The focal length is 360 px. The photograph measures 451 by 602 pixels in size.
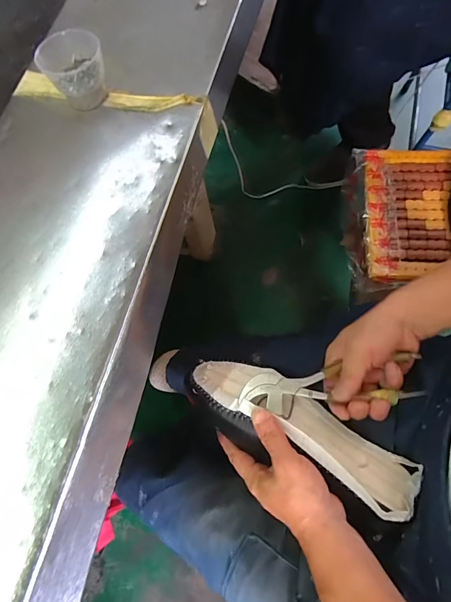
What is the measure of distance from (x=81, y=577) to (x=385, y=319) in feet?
1.161

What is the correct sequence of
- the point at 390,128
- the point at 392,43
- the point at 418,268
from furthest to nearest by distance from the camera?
the point at 390,128 → the point at 392,43 → the point at 418,268

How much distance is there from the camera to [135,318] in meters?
0.317

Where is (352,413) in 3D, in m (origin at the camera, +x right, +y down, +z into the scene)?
(0.133, 0.118, 0.378)

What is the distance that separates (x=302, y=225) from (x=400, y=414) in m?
0.751

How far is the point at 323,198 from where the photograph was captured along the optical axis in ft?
3.468

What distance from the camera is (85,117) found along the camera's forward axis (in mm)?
393

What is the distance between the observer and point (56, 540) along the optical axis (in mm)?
270

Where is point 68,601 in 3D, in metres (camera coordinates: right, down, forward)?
(-0.120, 0.229, 0.273)

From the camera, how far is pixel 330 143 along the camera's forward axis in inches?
39.47

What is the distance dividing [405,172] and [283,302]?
1.623 ft

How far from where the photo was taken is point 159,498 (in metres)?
0.450

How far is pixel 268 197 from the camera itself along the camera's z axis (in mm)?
1089

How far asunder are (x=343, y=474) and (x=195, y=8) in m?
0.557

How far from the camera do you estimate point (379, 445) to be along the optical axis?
1.307 ft

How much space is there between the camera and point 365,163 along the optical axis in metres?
0.616

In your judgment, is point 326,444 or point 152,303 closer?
point 152,303

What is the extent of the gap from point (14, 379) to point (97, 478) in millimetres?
110

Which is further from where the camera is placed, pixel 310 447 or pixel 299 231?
pixel 299 231

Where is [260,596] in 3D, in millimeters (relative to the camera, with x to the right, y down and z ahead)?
(36, 305, 372)

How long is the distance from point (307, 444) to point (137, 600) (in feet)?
2.417

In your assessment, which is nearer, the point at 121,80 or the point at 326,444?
the point at 326,444

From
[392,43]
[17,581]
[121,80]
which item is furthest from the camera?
[392,43]
